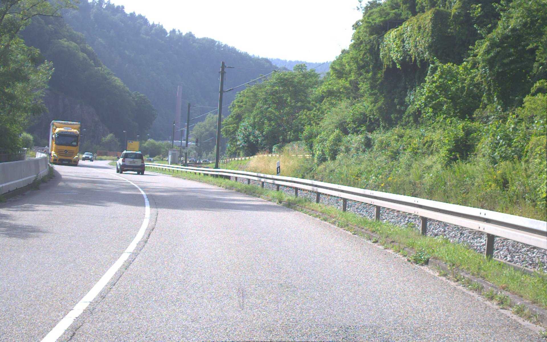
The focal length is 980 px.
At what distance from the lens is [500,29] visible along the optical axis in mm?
48719

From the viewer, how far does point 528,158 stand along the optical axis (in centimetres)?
3090

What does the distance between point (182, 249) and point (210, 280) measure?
3977mm

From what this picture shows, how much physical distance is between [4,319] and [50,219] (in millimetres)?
13001

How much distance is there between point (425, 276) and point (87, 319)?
5167mm

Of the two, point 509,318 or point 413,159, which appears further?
point 413,159

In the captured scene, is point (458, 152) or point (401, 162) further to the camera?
point (401, 162)

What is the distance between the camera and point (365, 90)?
78.2m

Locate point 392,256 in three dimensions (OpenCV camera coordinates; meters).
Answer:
(1.89, 1.38, 15.24)

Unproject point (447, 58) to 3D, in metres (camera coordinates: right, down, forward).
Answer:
(9.21, -5.66, 51.21)

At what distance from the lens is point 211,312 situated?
31.1ft

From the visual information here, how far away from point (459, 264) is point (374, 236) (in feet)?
18.1

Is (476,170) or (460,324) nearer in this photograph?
(460,324)

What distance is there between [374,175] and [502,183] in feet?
58.8

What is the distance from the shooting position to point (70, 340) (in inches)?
314

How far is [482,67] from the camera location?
158ft

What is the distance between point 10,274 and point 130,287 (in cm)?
194

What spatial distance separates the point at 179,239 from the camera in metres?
17.4

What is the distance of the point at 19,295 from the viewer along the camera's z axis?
10390 millimetres

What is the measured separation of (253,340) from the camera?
26.3ft

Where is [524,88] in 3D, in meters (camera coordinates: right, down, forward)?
(10.22, -3.19, 39.54)

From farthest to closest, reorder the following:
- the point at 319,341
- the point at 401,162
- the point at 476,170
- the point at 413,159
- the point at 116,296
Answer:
1. the point at 401,162
2. the point at 413,159
3. the point at 476,170
4. the point at 116,296
5. the point at 319,341

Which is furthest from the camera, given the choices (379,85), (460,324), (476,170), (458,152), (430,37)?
(379,85)
